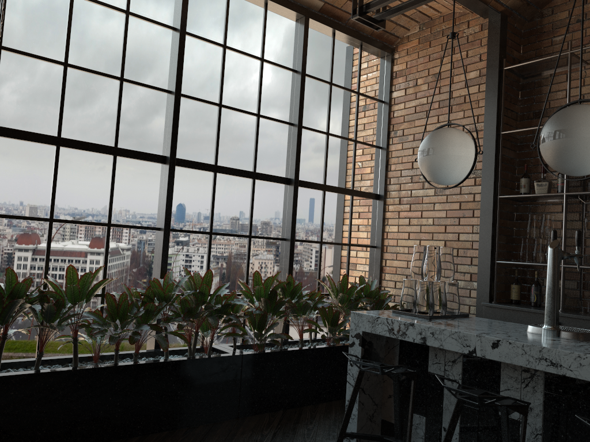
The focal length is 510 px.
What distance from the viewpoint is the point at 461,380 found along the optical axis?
8.70 ft

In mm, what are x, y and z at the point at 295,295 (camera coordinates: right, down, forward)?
(2, 609, 4171)

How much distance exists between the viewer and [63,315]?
121 inches

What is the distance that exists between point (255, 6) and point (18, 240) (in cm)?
276

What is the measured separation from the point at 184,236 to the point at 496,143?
281cm

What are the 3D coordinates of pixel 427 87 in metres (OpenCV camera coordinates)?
(1.34, -1.35, 5.15)

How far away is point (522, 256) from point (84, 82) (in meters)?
3.74

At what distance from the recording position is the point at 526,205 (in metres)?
4.67

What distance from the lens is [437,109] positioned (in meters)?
5.04

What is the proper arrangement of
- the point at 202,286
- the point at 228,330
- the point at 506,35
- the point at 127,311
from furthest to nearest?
the point at 506,35 > the point at 228,330 > the point at 202,286 > the point at 127,311

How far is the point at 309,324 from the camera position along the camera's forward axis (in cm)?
452

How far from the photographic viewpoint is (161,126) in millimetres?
3948

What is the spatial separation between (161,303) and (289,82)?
2410 millimetres

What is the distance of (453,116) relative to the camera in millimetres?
4876

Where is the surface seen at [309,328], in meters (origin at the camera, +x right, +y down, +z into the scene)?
(0.13, 0.91, 4.35)

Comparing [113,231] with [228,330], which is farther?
[228,330]

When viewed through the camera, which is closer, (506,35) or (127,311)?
(127,311)

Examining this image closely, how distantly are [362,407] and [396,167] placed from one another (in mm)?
3008

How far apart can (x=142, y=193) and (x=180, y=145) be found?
51 centimetres

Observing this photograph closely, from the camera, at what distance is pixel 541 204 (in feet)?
15.0

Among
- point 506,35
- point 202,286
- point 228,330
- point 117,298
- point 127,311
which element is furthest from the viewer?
point 506,35

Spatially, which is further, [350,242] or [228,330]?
[350,242]

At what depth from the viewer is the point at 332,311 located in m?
4.46
